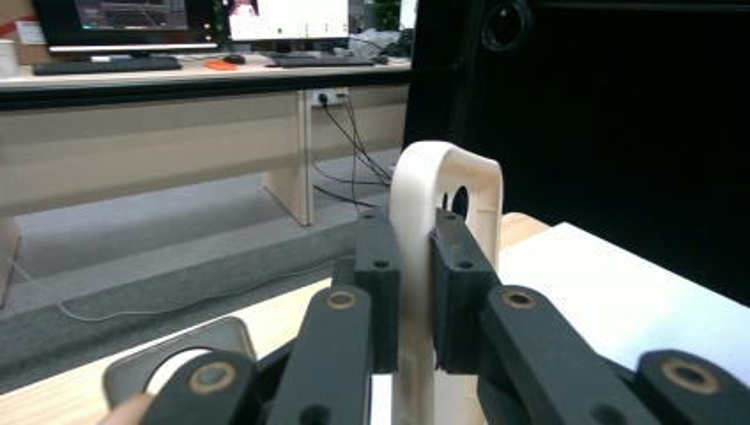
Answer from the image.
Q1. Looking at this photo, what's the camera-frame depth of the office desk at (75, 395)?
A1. 37.1 centimetres

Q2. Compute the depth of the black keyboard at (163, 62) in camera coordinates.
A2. 143.7 centimetres

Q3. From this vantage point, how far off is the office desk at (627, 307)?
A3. 48.1 centimetres

